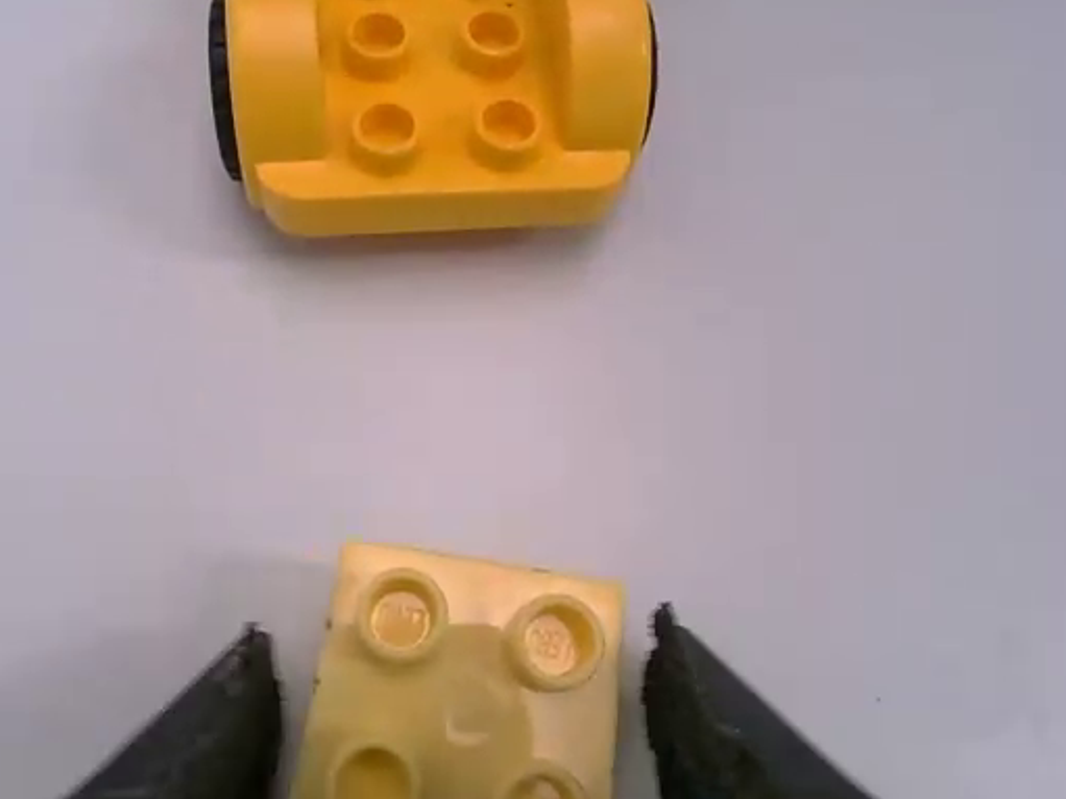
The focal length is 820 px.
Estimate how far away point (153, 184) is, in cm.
12.7
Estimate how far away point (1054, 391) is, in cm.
12.7
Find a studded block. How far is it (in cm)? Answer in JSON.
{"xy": [472, 731], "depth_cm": 8.2}
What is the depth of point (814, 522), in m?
0.115
